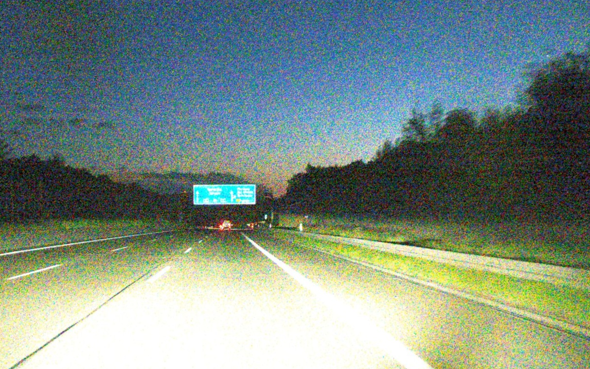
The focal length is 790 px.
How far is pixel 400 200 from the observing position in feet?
125

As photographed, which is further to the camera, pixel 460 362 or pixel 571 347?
pixel 571 347

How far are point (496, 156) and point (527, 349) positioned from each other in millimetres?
15639

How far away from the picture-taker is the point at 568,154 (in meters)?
19.9

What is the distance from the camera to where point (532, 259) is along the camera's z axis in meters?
16.5

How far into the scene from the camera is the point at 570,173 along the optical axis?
19720mm

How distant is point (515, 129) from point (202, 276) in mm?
9972

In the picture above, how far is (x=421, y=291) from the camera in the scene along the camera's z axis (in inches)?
703

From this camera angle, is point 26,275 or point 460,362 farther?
point 26,275

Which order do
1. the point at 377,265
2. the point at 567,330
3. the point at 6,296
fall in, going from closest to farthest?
the point at 567,330, the point at 6,296, the point at 377,265

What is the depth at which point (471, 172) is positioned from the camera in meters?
27.3

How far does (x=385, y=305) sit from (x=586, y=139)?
731 centimetres

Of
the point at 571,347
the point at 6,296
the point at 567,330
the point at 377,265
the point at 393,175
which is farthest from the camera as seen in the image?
the point at 393,175

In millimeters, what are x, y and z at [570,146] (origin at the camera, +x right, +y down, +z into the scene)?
(6677, -873, 19717)

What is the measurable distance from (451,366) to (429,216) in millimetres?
24605

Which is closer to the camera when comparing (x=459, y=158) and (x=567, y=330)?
(x=567, y=330)

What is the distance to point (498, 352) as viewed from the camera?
31.5ft

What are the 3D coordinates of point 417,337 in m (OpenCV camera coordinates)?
(1.64, 1.97, 10.69)

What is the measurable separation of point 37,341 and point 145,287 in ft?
25.7

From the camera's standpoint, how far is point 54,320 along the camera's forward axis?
11448mm

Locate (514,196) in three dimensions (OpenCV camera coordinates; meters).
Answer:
(6.36, 0.36, 23.36)

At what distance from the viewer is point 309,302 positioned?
14.9 meters

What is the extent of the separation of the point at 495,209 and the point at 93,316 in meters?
16.0
